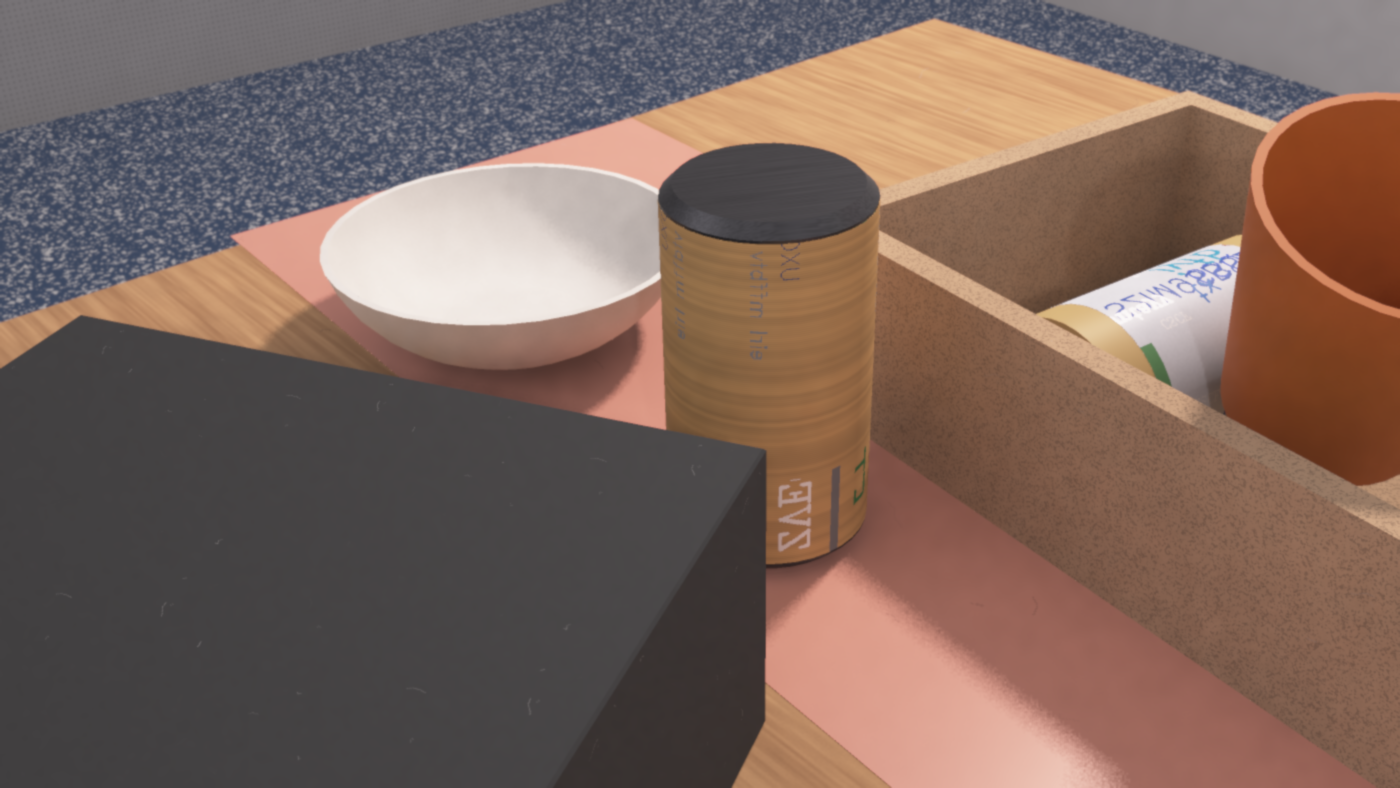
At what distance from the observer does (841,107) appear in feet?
2.773

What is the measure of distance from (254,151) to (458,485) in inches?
108.74

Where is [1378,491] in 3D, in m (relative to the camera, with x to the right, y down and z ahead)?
(0.228, 0.033, 0.526)

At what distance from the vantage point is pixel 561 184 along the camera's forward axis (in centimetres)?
67.9

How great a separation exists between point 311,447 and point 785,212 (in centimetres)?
14.6

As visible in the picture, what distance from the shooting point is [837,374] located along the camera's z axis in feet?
1.531

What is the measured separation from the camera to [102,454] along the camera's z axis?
0.396m

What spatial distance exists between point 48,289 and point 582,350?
2166 millimetres

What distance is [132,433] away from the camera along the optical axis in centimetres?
40.4

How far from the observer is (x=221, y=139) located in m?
3.038

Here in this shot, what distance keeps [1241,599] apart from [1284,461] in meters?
0.045

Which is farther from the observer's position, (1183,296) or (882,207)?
(882,207)

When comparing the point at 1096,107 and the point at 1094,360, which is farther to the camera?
the point at 1096,107

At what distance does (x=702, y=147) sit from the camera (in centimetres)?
80.1

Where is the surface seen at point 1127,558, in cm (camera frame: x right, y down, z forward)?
(12.8, 4.9, 47.0)

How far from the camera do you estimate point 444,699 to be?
316 millimetres

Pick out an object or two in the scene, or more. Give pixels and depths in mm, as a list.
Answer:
- can (776, 327): 451 mm

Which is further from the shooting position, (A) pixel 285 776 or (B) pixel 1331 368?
(B) pixel 1331 368
